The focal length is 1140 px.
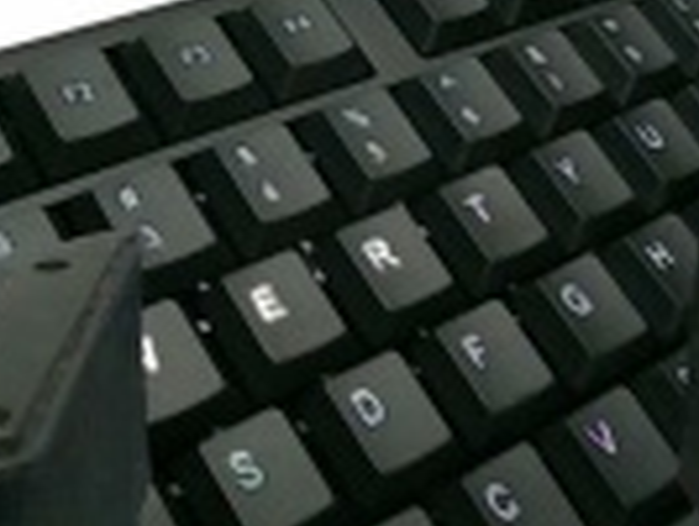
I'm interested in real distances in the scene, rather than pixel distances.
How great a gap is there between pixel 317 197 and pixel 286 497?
4.4 cm

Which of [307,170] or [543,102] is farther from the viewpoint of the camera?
[543,102]

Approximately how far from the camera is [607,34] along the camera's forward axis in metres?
0.20

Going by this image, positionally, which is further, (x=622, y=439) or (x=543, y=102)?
(x=543, y=102)

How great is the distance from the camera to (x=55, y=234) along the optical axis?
149mm

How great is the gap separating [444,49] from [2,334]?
12.0cm

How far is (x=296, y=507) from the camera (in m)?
0.14

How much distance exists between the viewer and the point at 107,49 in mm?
167

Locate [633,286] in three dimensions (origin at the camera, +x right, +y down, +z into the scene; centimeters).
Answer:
(4.3, 0.4, 17.4)

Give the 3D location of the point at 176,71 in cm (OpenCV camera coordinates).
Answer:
(-2.5, -2.8, 16.4)

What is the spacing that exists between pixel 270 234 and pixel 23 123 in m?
0.04

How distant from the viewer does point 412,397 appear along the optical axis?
150mm

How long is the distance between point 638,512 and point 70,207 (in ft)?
0.28

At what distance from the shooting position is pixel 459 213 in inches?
6.59

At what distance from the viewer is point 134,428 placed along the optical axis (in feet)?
0.32

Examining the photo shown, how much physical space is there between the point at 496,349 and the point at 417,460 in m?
0.02

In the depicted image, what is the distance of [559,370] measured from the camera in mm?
163

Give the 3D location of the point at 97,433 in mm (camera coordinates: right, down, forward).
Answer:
(-19, 13, 85)

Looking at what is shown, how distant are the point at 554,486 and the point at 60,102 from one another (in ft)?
0.28

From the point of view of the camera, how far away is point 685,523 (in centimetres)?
15.5
